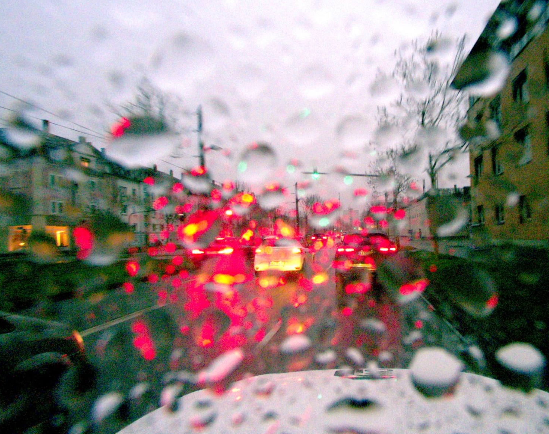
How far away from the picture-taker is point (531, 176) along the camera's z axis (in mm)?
16958

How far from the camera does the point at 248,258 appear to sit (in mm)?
12246

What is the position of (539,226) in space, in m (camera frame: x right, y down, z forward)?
(13.79, 0.46, 16.23)

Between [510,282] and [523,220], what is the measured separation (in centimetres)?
1460

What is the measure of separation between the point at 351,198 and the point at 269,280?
4.26m

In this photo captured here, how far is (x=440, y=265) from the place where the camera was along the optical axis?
1209 cm

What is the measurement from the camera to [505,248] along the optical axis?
18.7 metres

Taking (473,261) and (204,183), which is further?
(204,183)

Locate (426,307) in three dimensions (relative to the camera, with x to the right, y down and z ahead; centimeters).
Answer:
(320, 189, 705)

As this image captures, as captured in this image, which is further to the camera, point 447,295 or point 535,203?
point 535,203

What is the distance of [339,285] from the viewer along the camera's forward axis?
938 centimetres

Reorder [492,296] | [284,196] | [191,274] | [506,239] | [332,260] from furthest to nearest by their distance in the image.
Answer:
[284,196], [506,239], [191,274], [332,260], [492,296]

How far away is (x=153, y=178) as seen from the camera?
16915mm

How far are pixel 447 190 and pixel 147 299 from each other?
43.8 m

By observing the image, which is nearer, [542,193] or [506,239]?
[542,193]

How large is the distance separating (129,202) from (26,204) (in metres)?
18.6

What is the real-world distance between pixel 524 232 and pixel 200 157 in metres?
18.6

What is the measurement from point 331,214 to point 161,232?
74.9 metres

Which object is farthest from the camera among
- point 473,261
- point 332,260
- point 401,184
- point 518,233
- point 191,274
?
point 401,184

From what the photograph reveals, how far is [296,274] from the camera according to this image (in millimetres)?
11965

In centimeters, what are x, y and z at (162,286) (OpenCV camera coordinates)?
(-329, 215, 1220)

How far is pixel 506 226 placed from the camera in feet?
66.9

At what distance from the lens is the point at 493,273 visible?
8.60 metres
